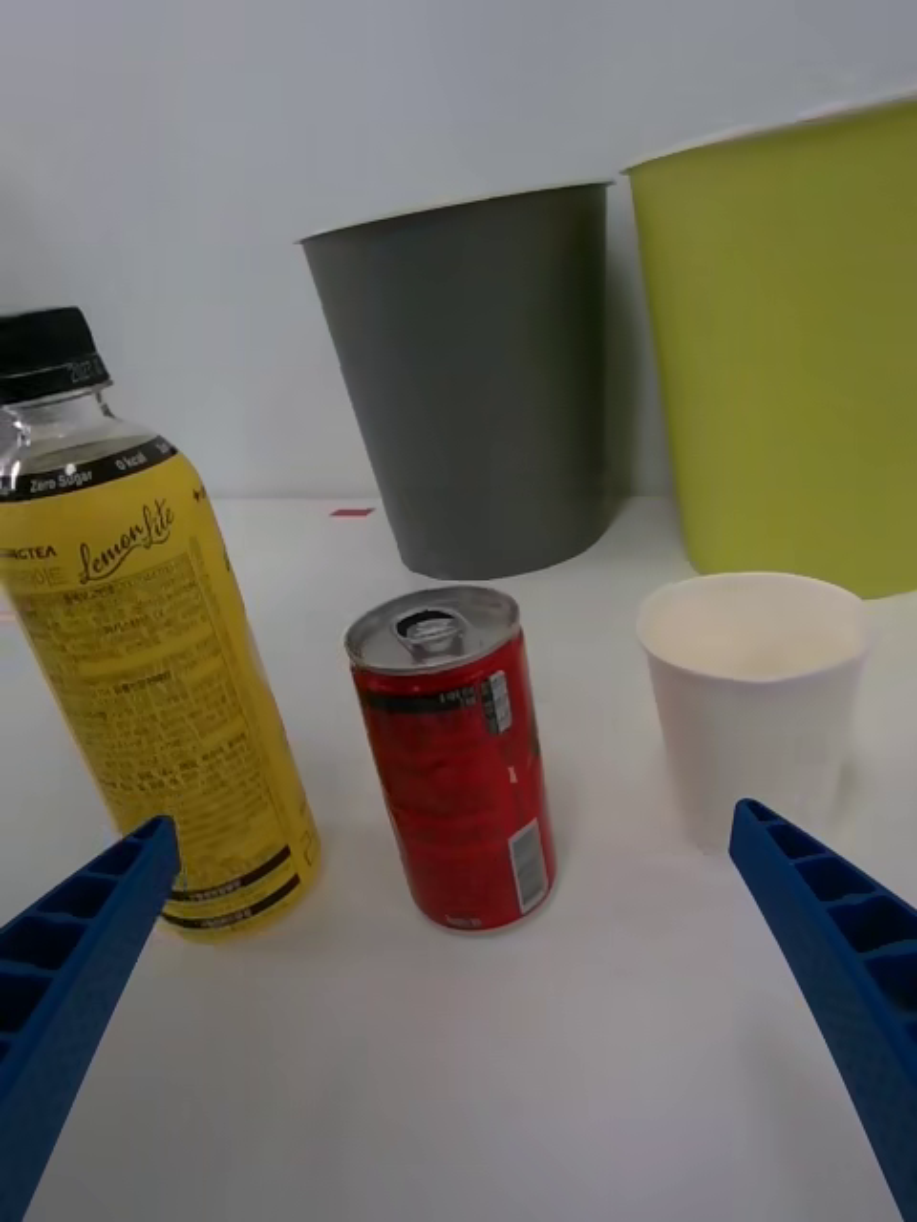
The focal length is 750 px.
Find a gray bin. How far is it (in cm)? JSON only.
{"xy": [480, 380], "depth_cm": 44.3}
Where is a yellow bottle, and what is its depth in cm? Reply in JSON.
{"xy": [149, 701], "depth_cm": 21.5}
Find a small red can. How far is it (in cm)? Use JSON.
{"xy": [455, 758], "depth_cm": 21.1}
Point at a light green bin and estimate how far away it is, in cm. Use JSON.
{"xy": [788, 340], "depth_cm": 34.8}
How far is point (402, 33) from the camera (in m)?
0.538
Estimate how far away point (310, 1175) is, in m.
0.189
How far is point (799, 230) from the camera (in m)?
0.320
